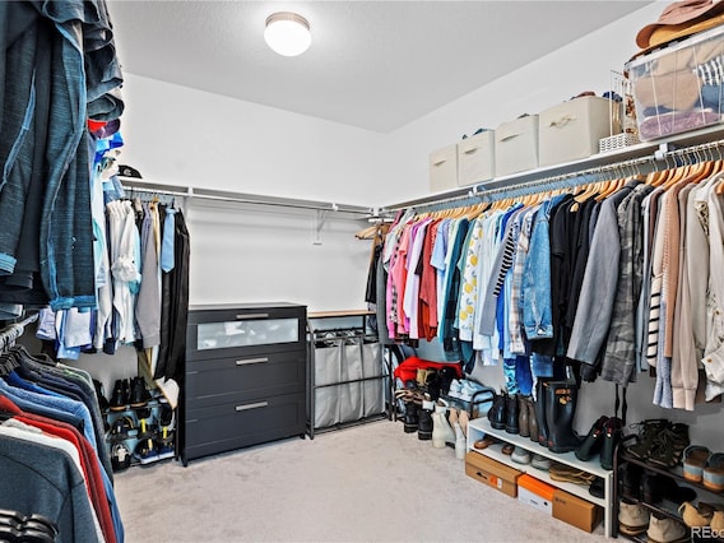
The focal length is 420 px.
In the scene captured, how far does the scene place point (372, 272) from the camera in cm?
331

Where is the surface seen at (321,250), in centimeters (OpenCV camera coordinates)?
(-36, -19, 386)

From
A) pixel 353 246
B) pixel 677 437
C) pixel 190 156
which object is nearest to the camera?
pixel 677 437

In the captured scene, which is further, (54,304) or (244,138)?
(244,138)

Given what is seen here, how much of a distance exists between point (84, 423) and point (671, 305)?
6.24 feet

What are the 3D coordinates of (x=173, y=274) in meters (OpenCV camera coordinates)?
(-1.22, 0.02, 2.78)

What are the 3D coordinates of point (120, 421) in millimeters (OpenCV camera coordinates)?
(-1562, 969, 2763)

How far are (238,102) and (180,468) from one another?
275 centimetres

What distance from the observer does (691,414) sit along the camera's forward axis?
204 cm

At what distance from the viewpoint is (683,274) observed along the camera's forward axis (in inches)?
59.7

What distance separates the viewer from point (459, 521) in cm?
211

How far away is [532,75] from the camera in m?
2.84

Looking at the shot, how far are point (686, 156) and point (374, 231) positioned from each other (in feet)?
6.85

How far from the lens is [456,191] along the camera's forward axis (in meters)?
2.88

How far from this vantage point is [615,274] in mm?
1687

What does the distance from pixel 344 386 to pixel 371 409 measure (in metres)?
0.36

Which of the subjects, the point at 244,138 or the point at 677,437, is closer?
the point at 677,437

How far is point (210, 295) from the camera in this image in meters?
3.34

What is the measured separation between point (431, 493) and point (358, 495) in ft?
1.34

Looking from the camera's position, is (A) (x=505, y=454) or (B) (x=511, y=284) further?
(A) (x=505, y=454)

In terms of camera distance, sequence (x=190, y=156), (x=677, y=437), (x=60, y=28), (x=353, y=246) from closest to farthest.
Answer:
(x=60, y=28), (x=677, y=437), (x=190, y=156), (x=353, y=246)

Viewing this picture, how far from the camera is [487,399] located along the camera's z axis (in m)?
3.02

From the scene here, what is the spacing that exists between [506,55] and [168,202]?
2560mm
